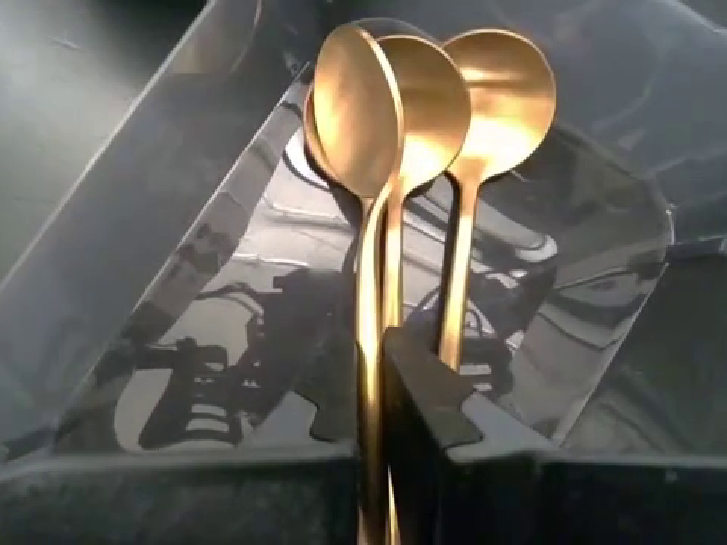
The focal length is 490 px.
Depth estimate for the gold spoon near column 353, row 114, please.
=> About 5.1 inches
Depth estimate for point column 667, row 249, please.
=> About 6.3 inches
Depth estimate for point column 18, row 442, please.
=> About 5.4 inches
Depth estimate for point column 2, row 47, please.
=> About 5.8 inches
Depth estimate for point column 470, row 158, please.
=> About 5.9 inches
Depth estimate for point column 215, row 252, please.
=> About 5.8 inches
